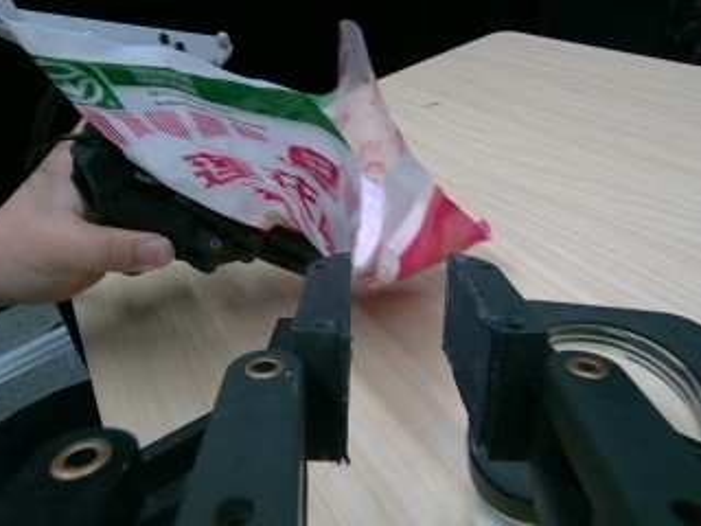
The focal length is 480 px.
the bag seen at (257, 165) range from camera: 8 inches
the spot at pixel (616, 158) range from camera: 15 inches
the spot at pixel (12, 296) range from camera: 10 inches
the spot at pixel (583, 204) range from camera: 13 inches
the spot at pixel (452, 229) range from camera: 10 inches
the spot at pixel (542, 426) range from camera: 3 inches
